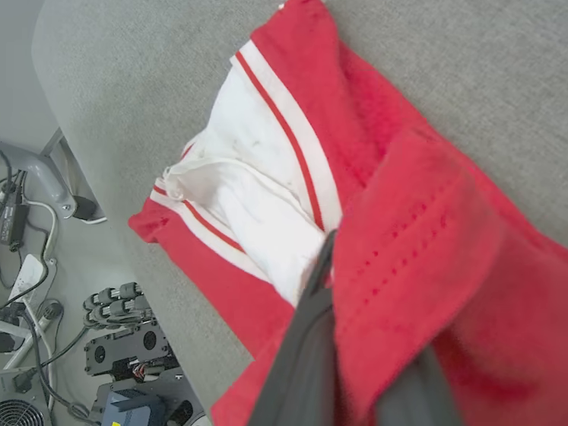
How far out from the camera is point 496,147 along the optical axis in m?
0.159

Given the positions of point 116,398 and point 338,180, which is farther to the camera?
point 116,398

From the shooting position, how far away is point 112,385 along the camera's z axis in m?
0.600

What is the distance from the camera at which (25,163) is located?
0.982 metres

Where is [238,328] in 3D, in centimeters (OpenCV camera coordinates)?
(-2.6, 6.6, 21.9)

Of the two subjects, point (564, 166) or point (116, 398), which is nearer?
point (564, 166)

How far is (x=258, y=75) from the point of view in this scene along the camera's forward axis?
0.697 ft

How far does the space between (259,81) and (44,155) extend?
98.6 centimetres

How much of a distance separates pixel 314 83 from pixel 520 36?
0.106 meters

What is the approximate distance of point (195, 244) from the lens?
248 millimetres

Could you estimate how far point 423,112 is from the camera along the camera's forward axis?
18.2 centimetres

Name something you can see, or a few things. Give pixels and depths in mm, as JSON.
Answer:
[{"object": "fan grille", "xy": [20, 421], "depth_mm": 804}]

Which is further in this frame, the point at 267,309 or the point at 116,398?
the point at 116,398

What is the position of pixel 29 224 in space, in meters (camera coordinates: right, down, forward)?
(-0.670, 0.032, 1.100)

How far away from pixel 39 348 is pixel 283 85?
984mm

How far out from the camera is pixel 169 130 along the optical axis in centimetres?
29.8

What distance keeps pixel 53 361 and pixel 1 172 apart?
2.184 feet

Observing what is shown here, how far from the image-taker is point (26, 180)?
3.729 ft
